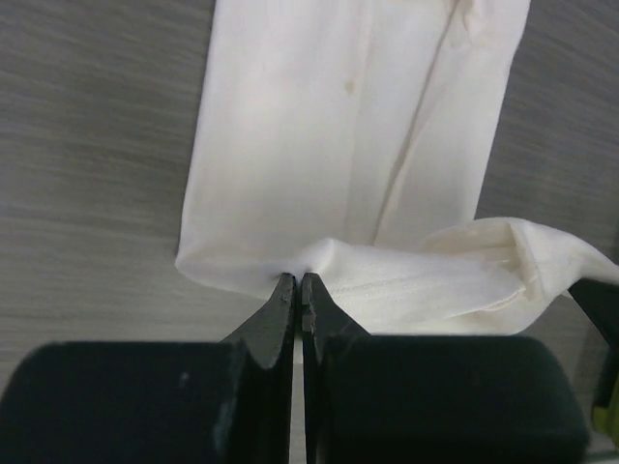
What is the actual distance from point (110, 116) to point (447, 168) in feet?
0.887

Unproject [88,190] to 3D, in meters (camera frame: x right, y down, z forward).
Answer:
(-0.144, -0.028, 0.244)

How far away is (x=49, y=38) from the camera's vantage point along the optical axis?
0.729 ft

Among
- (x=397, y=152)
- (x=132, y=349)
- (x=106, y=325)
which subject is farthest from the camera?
(x=397, y=152)

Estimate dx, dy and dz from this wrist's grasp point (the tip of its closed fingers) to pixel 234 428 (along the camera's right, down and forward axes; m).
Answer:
(-0.003, -0.001, -0.117)

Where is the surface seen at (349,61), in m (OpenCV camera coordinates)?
(0.030, -0.133, 0.291)

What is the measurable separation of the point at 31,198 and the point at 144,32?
0.414 ft

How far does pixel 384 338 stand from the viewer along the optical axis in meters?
0.035

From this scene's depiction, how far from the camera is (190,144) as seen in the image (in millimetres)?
261

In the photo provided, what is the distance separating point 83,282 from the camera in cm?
25.2

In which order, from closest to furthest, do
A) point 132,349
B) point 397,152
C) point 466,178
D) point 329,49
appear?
point 132,349 < point 329,49 < point 397,152 < point 466,178

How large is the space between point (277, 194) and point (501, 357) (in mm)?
262

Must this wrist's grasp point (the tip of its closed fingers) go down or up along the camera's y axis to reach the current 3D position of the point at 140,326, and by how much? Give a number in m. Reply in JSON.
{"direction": "down", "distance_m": 0.048}

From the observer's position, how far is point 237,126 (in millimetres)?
269

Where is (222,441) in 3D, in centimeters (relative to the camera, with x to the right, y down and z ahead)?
(-0.7, 1.6, 2.9)

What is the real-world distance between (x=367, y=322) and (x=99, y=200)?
18.7cm

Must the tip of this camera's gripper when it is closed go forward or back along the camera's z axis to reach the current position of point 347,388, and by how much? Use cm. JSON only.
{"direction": "back", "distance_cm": 11.5}

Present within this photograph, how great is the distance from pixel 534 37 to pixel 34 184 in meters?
0.427

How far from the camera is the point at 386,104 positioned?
0.308m

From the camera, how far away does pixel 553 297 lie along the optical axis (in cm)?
24.0

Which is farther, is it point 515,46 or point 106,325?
point 515,46

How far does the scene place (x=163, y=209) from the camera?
0.262m

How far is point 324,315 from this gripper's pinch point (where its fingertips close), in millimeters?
52

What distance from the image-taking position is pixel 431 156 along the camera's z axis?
1.090 ft

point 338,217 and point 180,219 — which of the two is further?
point 338,217

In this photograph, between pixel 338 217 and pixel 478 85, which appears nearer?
pixel 338 217

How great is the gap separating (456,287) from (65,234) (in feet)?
0.802
